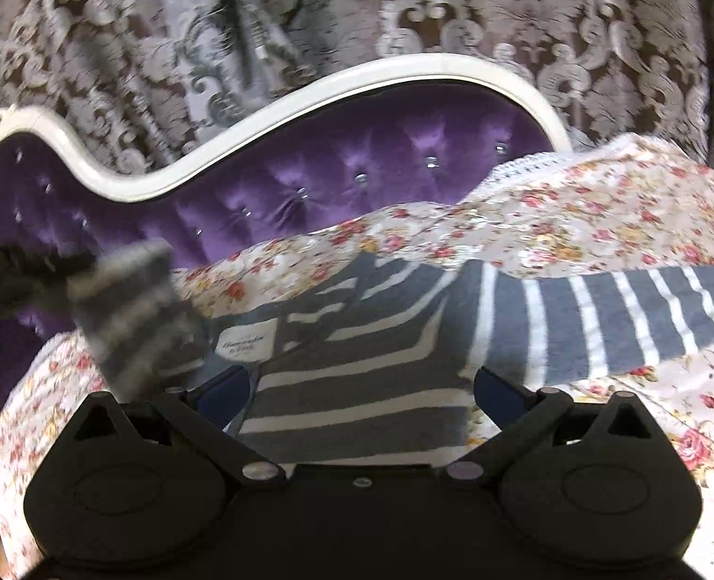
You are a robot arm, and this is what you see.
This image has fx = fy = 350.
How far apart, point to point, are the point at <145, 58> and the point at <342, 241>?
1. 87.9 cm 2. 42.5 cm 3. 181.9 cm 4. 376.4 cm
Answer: 2
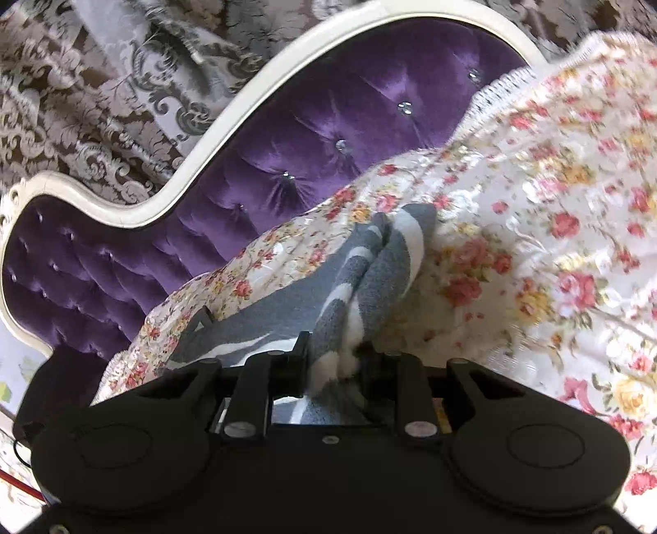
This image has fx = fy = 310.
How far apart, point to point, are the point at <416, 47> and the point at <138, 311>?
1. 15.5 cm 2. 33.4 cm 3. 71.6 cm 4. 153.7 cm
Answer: 3
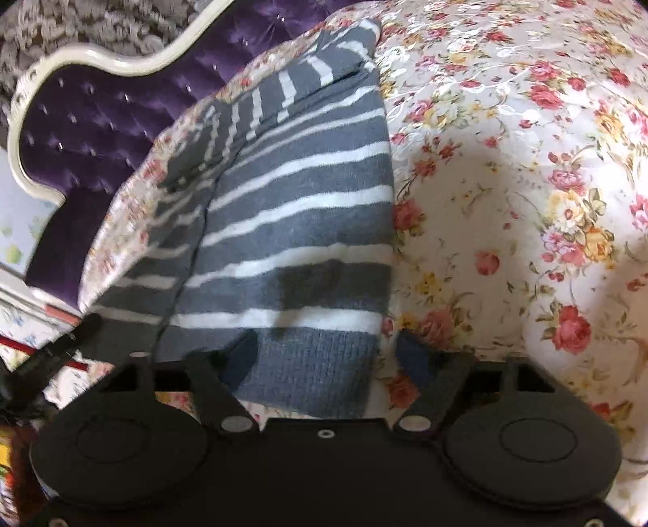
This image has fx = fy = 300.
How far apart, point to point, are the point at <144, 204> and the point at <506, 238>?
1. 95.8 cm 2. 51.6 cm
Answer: 2
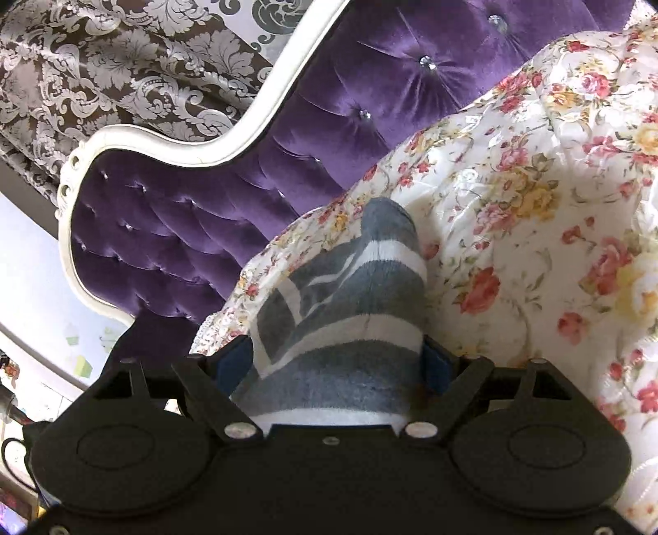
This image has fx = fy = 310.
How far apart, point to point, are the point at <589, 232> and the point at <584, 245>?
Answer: 0.7 cm.
